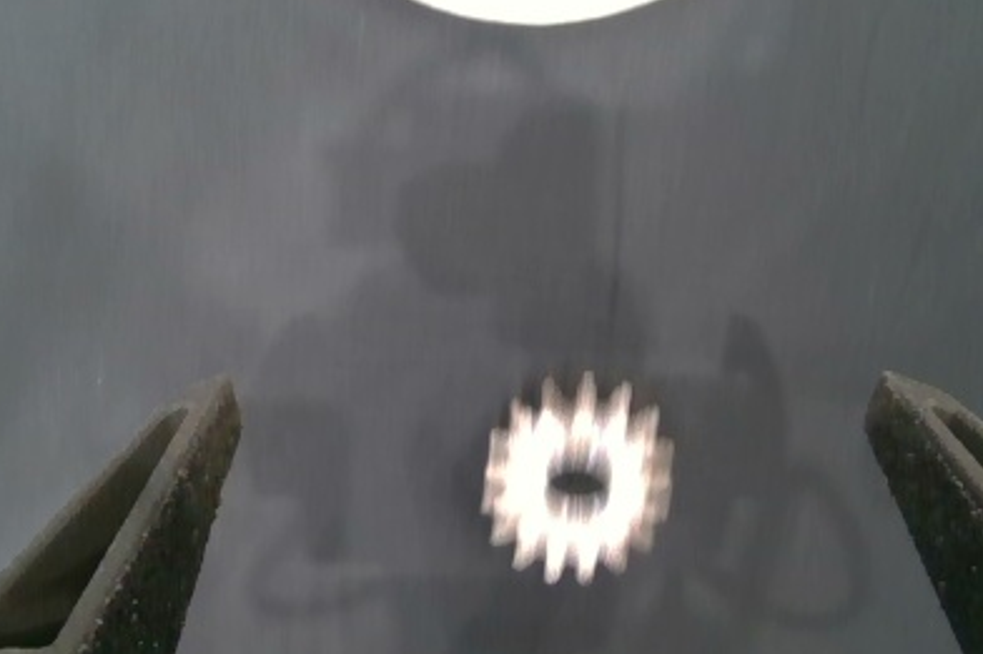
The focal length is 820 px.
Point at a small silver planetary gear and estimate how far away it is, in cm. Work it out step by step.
Position in the image: (580, 459)
Edges: (487, 473), (667, 485)
Span in the image = √((667 − 487)² + (485 − 473)²) = 180 px
True span ≈ 4.5 cm
Distance = focal length × true span / span in the image = 820 × 4.5 / 180 = 20.5 cm
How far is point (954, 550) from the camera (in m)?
0.101
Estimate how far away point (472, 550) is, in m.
0.213
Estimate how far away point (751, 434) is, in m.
0.200
